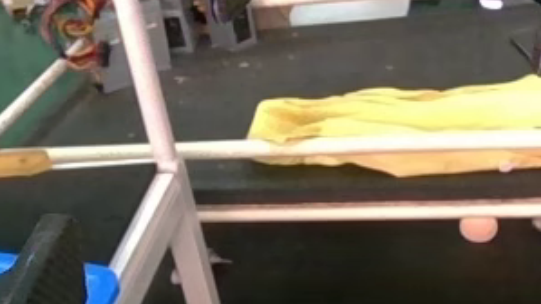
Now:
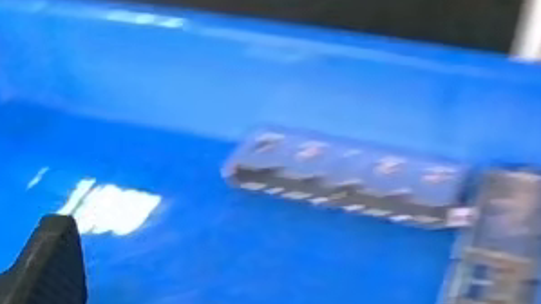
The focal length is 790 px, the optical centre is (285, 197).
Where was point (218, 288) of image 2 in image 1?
out of view
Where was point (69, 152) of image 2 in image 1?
out of view
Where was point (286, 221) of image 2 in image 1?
out of view
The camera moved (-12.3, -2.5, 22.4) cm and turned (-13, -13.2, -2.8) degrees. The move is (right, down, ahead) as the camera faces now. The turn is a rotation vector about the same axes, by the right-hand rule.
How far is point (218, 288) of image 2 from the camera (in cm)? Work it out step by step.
Match in image 1: out of view, so can't triangulate
Estimated depth ≈ 37.8 cm
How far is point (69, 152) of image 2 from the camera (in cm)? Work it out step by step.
Match in image 1: out of view, so can't triangulate
Estimated depth ≈ 45.6 cm
